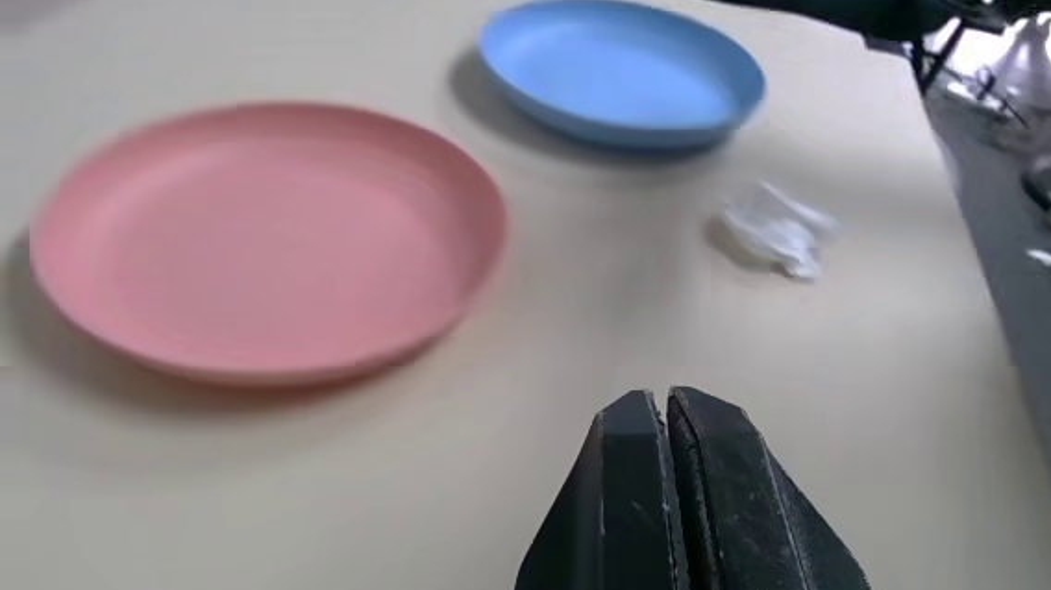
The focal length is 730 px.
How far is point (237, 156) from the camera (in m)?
0.37
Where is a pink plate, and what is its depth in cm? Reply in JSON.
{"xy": [285, 243], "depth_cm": 32.9}
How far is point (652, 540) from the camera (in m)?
0.07
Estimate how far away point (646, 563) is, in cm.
6.3
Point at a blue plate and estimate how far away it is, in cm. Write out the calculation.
Position in the image: (618, 73)
Endpoints: (482, 46), (758, 101)
Apparent size = √((758 - 482)² + (101 - 46)²) = 281 px
True size ≈ 18.5 cm
Depth = focal length × true size / apparent size = 730 × 18.5 / 281 = 48.1 cm
